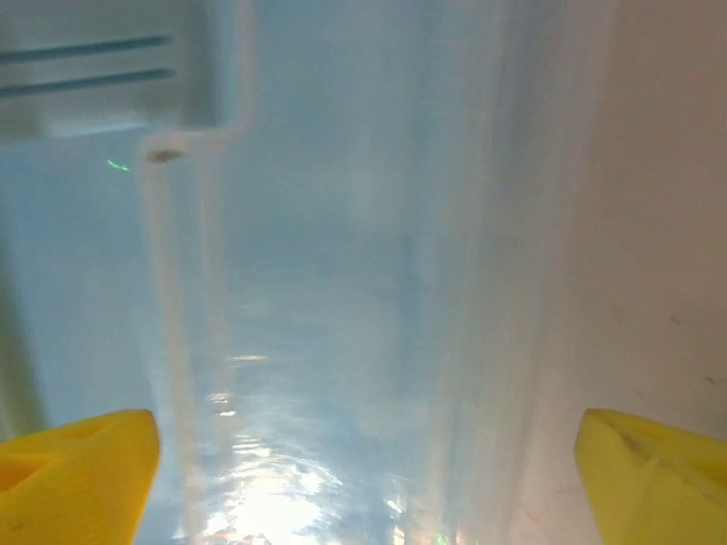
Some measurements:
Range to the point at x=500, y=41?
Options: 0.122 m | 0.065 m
0.122 m
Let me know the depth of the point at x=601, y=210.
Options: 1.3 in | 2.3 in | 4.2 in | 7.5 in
4.2 in
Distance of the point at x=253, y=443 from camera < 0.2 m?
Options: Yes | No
Yes
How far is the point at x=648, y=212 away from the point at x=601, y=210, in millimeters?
12 mm
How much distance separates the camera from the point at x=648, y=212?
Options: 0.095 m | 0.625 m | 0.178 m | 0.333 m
0.095 m
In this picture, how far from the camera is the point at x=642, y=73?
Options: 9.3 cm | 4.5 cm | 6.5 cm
9.3 cm
